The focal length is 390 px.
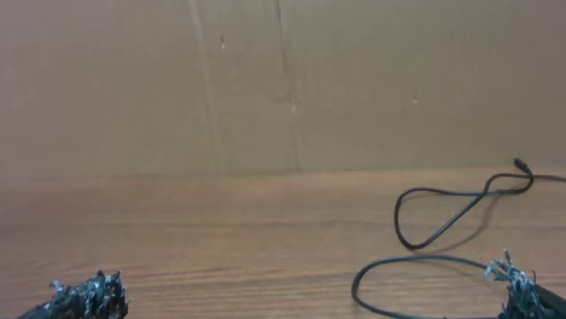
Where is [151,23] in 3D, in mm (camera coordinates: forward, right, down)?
(648, -210, -219)

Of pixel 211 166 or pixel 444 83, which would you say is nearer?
pixel 444 83

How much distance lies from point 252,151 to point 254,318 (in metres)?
0.352

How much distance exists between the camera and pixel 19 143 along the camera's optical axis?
82.0cm

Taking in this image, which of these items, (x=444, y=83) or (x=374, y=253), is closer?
(x=374, y=253)

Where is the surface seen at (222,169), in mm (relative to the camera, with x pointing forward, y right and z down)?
(717, -106, 18)

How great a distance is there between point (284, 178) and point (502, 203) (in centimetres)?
33.4

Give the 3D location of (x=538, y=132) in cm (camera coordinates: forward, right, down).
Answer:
(54.7, 38.0, -4.0)

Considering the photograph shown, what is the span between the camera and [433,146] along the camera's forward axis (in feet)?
1.960

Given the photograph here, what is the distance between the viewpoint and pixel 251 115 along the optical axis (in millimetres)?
661

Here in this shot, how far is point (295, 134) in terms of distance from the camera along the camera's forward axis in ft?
2.144

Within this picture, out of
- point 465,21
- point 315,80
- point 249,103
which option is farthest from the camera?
point 249,103

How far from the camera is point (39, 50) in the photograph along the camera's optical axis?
2.374 feet

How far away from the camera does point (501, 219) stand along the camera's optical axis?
452mm

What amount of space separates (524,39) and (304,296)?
44.9cm

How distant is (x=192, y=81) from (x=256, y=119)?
4.86 inches

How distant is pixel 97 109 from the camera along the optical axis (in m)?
0.739

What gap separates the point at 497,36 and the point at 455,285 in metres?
0.354

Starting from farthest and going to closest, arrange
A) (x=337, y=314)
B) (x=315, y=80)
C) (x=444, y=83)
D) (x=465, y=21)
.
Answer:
(x=315, y=80) → (x=444, y=83) → (x=465, y=21) → (x=337, y=314)

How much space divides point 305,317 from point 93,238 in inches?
14.08

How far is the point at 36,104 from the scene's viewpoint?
2.531ft

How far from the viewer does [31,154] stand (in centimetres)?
82.2
